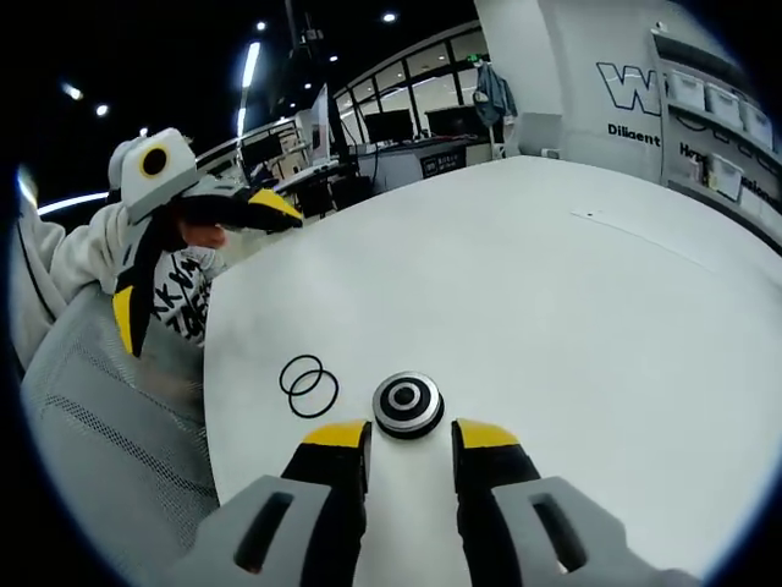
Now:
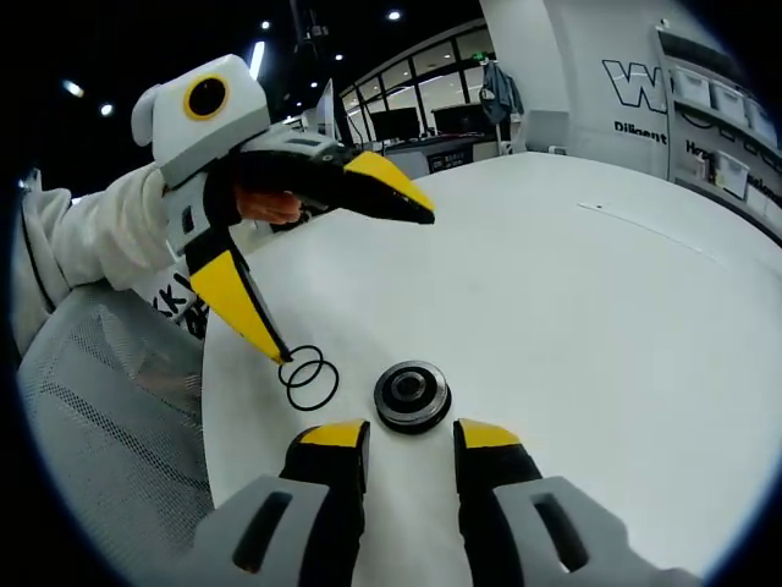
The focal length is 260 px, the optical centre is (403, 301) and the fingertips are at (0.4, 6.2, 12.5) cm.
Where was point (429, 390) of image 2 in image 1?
[424, 399]
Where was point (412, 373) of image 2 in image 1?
[407, 384]
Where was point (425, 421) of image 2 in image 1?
[421, 427]
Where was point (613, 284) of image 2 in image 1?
[603, 294]
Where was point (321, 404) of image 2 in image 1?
[322, 412]
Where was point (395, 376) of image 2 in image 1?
[392, 386]
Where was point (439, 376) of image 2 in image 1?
[432, 386]
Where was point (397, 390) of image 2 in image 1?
[394, 400]
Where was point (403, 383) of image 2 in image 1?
[400, 393]
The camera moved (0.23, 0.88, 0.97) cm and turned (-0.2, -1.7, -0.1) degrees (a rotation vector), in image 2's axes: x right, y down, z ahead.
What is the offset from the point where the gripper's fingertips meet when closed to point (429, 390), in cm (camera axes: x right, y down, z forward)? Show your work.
In image 1: (424, 399)
Lens distortion: small
With the camera's turn undone = (424, 399) rotated by (0.2, 1.7, 0.1) degrees = (432, 398)
Parallax in y = 398 - 390 = 8 px, too small to triangulate
Depth: about 13.3 cm
Right of the camera: about 1.4 cm
Down from the camera: about 4.8 cm
From the fingertips = (right, down, depth) - fingertips = (1.4, 4.8, 13.3) - (0.4, 6.2, 12.5) = (1.0, -1.4, 0.8) cm
Between the fingers? maybe
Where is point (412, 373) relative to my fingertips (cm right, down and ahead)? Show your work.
In image 1: (407, 384)
Lens distortion: small
With the camera's turn undone = (407, 384) rotated by (0.2, 1.7, 0.1) degrees = (415, 383)
Parallax in y = 383 - 373 = 10 px
Pixels from centre = 383 - 301 = 82 px
Depth = (focal length * move down - pixels from centre * move ahead) / parallax = (260 * 0.88 - 82 * 0.97) / 10 = (228.8 - 79.54) / 10 = 149.26 / 10 = 14.9 cm
Right of the camera = (x - centre x) * depth / focal length = (412 - 403) * 14.9 / 260 = 0.5 cm
Down from the camera = (y - centre y) * depth / focal length = (373 - 301) * 14.9 / 260 = 4.1 cm
From the fingertips = (right, down, depth) - fingertips = (0.5, 4.1, 14.9) - (0.4, 6.2, 12.5) = (0.1, -2.1, 2.4) cm
Between the fingers? no
